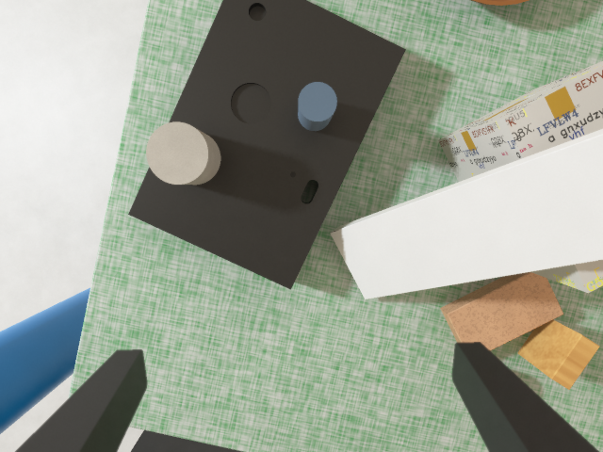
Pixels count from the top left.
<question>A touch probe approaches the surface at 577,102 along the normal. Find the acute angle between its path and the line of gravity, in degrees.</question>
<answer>0°</answer>
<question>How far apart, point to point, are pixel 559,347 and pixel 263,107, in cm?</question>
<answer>31.0cm</answer>
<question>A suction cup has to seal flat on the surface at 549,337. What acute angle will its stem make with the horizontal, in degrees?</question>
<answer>0°</answer>
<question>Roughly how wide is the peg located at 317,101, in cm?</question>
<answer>2.7cm</answer>
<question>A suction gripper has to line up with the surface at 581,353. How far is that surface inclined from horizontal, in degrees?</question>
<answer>0°</answer>
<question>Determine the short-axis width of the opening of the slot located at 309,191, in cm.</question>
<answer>1.0cm</answer>
